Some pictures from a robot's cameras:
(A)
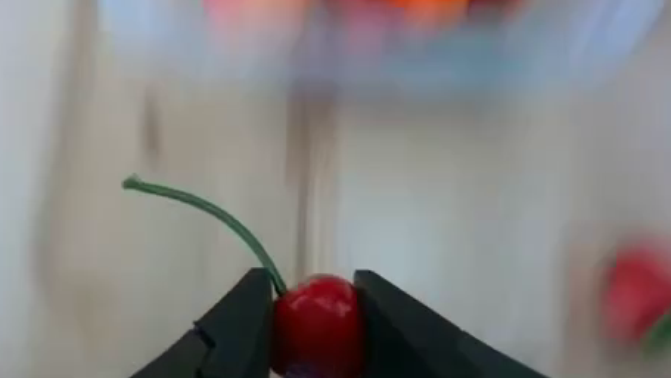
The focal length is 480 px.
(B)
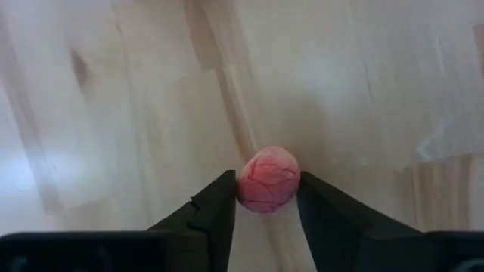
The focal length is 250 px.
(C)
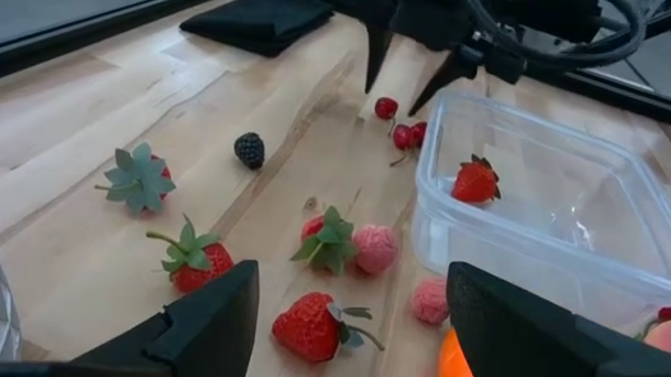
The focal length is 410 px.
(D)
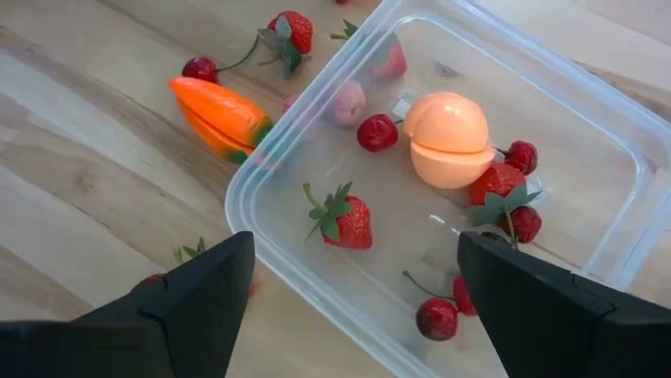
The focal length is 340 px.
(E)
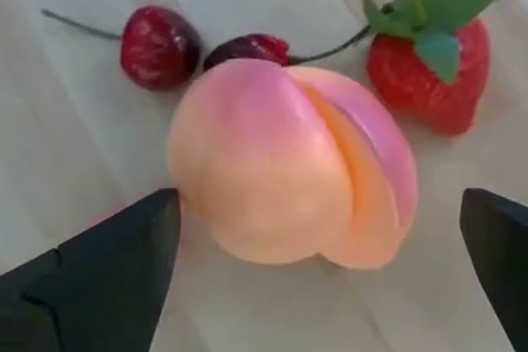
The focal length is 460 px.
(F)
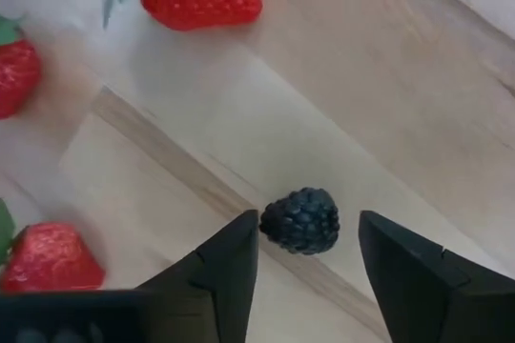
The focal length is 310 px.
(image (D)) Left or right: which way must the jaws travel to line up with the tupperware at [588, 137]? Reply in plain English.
That's right.

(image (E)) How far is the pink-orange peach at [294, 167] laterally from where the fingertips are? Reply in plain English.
0.9 cm left, roughly.

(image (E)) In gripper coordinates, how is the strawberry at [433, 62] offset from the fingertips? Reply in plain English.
2.4 cm right, 3.3 cm up and 1.4 cm forward in the hand's frame.

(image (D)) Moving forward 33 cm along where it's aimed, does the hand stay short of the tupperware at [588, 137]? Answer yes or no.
No

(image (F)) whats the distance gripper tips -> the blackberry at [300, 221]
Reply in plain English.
Approximately 0.7 cm.

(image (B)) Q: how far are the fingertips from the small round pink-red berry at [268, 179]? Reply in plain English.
1.3 cm away.

